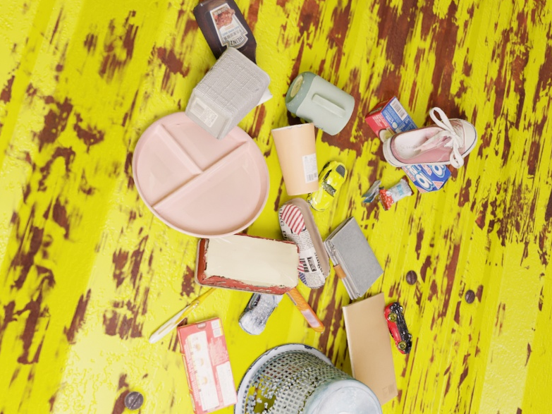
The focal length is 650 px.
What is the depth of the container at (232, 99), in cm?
107.3
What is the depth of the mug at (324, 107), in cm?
117.3
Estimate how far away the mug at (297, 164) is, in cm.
116.9
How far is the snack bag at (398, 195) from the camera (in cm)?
129.9
